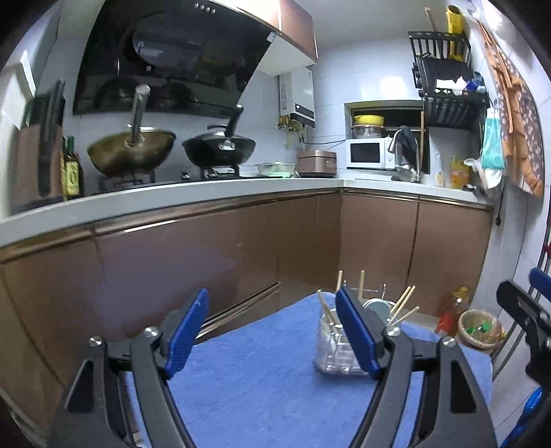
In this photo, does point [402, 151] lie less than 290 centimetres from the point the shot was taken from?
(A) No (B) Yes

B

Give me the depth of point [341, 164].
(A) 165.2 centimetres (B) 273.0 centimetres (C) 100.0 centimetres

A

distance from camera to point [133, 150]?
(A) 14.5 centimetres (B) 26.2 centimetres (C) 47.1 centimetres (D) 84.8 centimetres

C

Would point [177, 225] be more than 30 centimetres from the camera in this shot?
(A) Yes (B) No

A

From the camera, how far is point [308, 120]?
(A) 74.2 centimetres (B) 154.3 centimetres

B

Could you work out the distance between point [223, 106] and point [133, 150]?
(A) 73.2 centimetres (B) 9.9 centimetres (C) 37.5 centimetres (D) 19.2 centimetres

A

